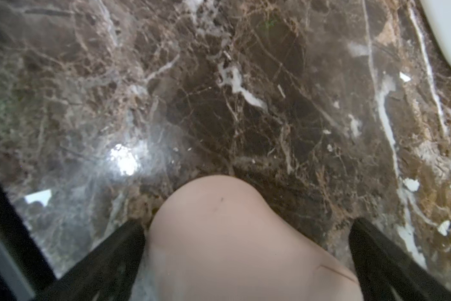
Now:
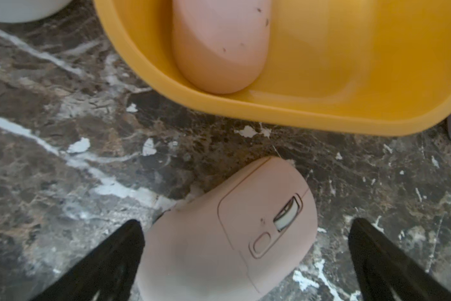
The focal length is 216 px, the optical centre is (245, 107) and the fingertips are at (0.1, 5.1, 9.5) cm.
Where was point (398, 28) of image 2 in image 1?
out of view
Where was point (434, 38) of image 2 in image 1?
out of view
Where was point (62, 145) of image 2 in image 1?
[403, 173]
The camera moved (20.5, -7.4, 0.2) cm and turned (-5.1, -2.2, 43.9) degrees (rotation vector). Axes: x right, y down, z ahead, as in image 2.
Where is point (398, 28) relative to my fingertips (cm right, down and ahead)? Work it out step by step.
Same point in image 1: out of view, so can't triangulate
Depth by eye ~ 14.5 cm
Right of the camera ~ 10.2 cm
Down from the camera ~ -4.9 cm
Offset = (right, down, depth) - fingertips = (10.2, -4.9, 14.5) - (0.1, 5.1, 9.5) = (10.1, -10.0, 5.0) cm
Between the fingers? no
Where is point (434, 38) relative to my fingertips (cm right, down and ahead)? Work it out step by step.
Same point in image 1: out of view, so can't triangulate
Depth by eye ~ 12.2 cm
Right of the camera ~ 10.7 cm
Down from the camera ~ -3.6 cm
Offset = (right, down, depth) - fingertips = (10.7, -3.6, 12.2) - (0.1, 5.1, 9.5) = (10.6, -8.7, 2.7) cm
Between the fingers? no
